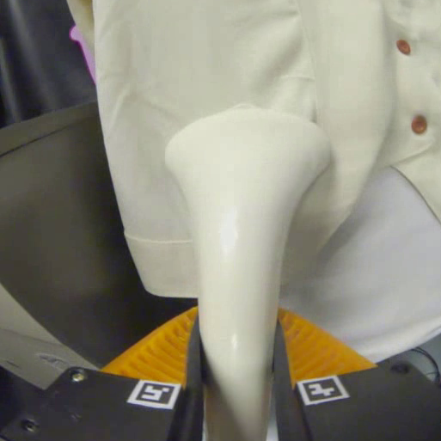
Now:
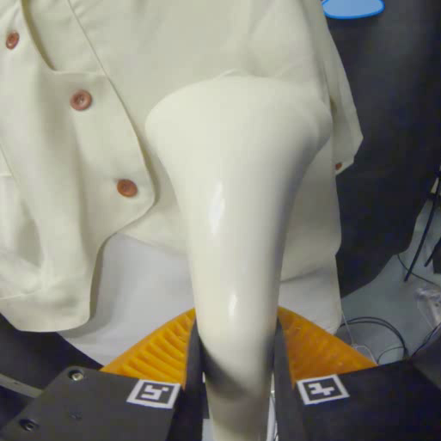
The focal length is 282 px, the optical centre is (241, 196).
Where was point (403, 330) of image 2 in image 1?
[438, 358]
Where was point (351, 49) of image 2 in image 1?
out of view
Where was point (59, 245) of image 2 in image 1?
[339, 167]
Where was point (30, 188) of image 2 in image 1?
[342, 91]
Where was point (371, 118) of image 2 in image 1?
out of view
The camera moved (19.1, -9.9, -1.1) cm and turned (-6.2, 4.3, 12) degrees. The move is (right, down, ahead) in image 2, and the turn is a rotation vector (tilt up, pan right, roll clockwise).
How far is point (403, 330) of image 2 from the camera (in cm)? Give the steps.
Match in image 1: (438, 358)
Lens distortion: too large to triangulate
Depth by eye ~ 75.0 cm
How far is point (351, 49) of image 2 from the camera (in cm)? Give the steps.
Match in image 1: out of view, so can't triangulate
Depth by eye ~ 45.5 cm
